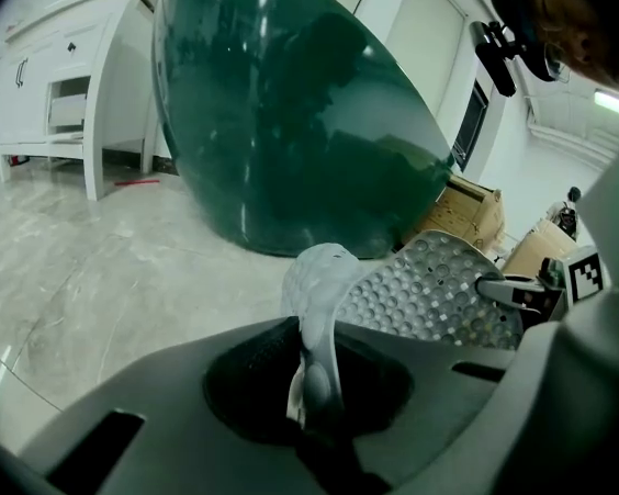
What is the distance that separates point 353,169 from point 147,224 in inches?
23.36

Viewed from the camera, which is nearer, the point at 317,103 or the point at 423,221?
the point at 317,103

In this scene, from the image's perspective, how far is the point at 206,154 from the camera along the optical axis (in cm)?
28.4

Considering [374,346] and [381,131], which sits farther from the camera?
[381,131]

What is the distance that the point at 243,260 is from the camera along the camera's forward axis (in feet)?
1.395

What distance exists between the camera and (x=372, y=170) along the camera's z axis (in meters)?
0.370

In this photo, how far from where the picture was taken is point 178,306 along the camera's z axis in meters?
0.251

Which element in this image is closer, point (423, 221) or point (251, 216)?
point (251, 216)

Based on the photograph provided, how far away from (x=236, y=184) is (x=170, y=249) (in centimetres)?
23.9

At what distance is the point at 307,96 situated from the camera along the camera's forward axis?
21.8 centimetres

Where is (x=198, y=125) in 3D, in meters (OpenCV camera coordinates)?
(-0.221, -0.241, 0.241)

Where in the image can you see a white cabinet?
(62, 88)

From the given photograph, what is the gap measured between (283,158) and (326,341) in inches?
12.49

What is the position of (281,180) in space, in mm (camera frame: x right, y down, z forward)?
(-59, -143, 334)

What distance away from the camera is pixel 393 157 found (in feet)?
1.181

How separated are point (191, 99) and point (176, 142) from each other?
119 mm

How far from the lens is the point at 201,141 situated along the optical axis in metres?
0.264

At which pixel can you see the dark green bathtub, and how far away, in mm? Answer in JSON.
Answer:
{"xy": [293, 121], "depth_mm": 248}

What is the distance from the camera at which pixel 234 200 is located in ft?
1.170
